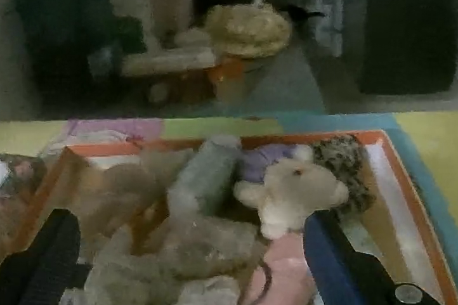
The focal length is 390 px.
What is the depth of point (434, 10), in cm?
166.1
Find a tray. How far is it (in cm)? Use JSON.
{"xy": [398, 223], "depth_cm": 26.5}
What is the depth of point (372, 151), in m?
0.328
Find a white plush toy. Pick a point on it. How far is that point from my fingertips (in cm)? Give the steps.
Where the fingertips would meet: at (198, 219), depth ~ 12.9 cm
White plush toy: at (296, 189), depth ~ 24.0 cm
Ahead = object depth - fingertip depth = 24.0 - 12.9 = 11.1 cm
Right of the fingertips ~ 6.3 cm
Down from the fingertips ~ 1.3 cm
Total distance = sqrt(ahead**2 + right**2 + down**2) = sqrt(11.1**2 + 6.3**2 + 1.3**2) = 12.8 cm
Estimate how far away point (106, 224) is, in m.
0.262
